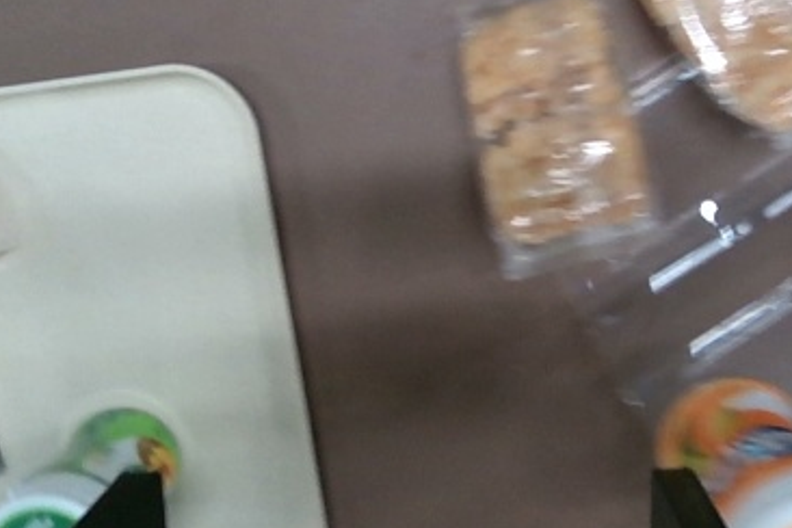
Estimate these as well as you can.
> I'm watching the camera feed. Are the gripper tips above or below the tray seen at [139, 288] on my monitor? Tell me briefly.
The gripper tips appear below the tray seen at [139, 288] in the shot.
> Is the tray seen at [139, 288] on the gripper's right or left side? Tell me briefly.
Looks like left.
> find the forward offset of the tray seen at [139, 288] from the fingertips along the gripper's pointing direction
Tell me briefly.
Approximately 22.4 centimetres.
